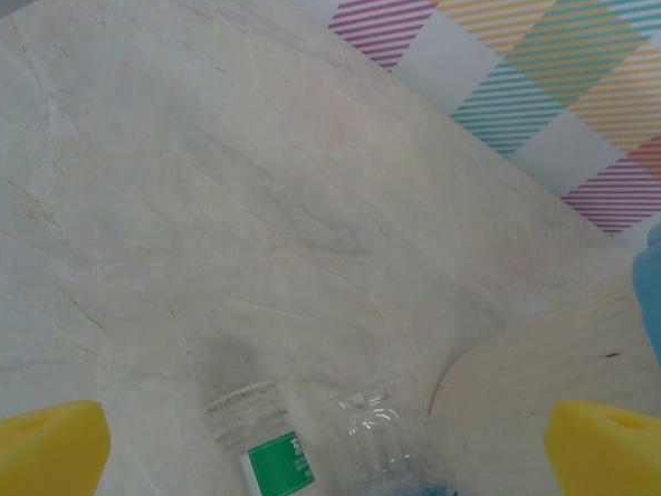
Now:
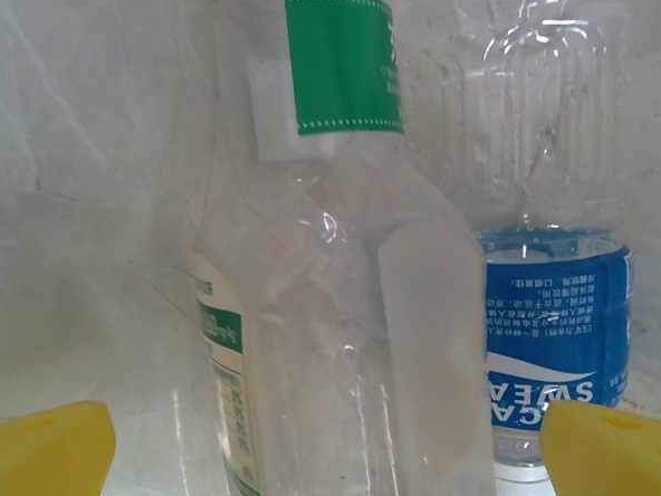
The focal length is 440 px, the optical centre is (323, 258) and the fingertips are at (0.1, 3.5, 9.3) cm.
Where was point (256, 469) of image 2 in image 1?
out of view
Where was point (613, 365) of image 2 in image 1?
out of view
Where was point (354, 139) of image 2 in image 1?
out of view
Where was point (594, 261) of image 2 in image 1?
out of view
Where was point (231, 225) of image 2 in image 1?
out of view
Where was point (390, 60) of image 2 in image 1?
[296, 456]
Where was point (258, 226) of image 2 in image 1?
out of view
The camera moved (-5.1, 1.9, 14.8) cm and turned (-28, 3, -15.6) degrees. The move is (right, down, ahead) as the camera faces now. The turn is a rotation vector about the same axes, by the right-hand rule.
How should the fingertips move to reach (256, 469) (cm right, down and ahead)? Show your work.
Same point in image 1: out of view, so can't triangulate
Depth: about 8.5 cm
Right of the camera = (x - centre x) * depth / focal length = (256 - 323) * 8.5 / 440 = -1.3 cm
Down from the camera = (y - centre y) * depth / focal length = (469 - 258) * 8.5 / 440 = 4.1 cm
Offset = (right, down, depth) - fingertips = (-1.3, 4.1, 8.5) - (0.1, 3.5, 9.3) = (-1.4, 0.6, -0.8) cm
If I closed now, would that point be between the fingertips? yes
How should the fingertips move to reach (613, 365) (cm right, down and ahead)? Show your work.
Same point in image 1: out of view, so can't triangulate
Depth: about 11.3 cm
Right of the camera: about 7.6 cm
Down from the camera: about 2.8 cm
Offset = (right, down, depth) - fingertips = (7.6, 2.8, 11.3) - (0.1, 3.5, 9.3) = (7.5, -0.7, 2.0) cm
If I closed now, would that point be between the fingertips? no
